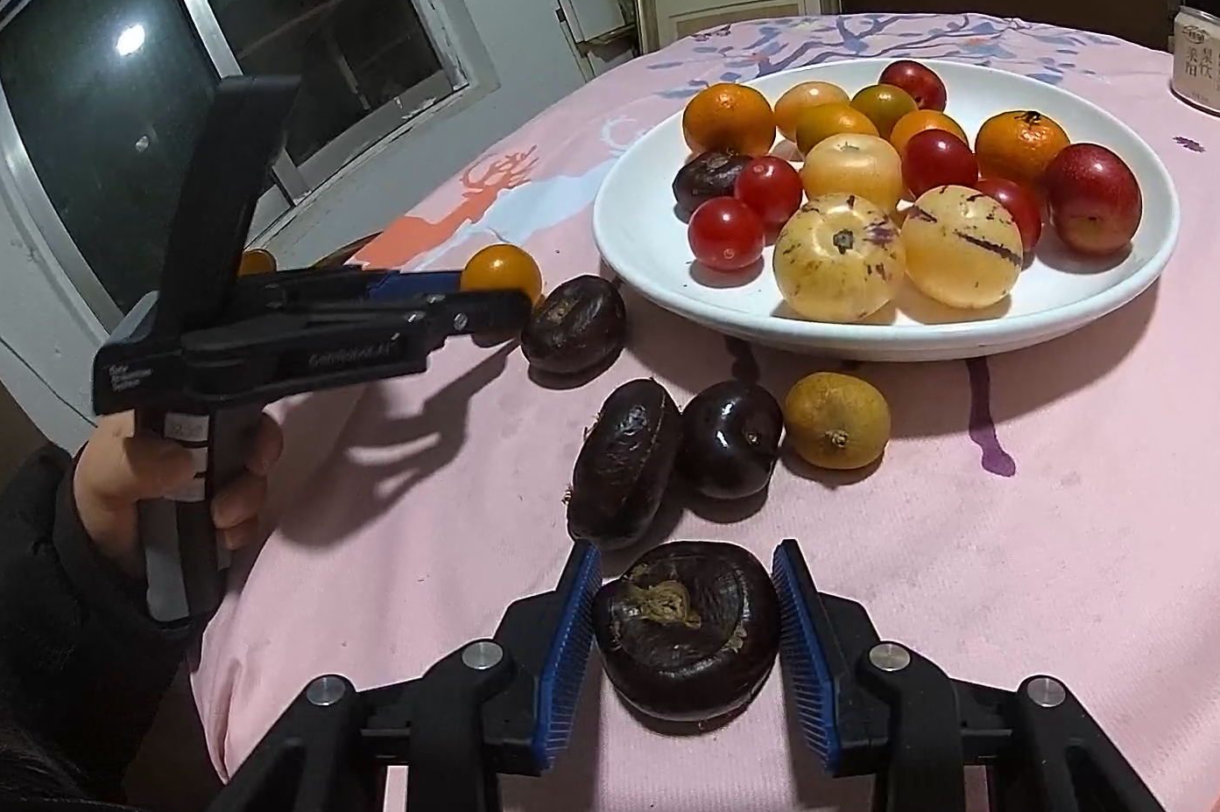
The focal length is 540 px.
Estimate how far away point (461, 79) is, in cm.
116.3
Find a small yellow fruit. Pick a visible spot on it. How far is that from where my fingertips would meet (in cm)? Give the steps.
Where the fingertips would meet: pixel (693, 567), depth ≈ 12.9 cm
Small yellow fruit: pixel (838, 416), depth ≈ 13.2 cm
Forward = object depth - fingertip depth = 13.2 - 12.9 = 0.3 cm
Right of the fingertips ≈ 3.7 cm
Down from the fingertips ≈ -3.7 cm
Total distance = sqrt(forward^2 + right^2 + down^2) = sqrt(0.3^2 + 3.7^2 + (-3.7)^2) = 5.2 cm
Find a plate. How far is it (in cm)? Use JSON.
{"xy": [638, 231], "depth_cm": 21.9}
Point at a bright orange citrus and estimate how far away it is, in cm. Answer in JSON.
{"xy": [726, 116], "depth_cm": 23.1}
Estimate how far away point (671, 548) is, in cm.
11.5
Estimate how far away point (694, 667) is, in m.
0.097
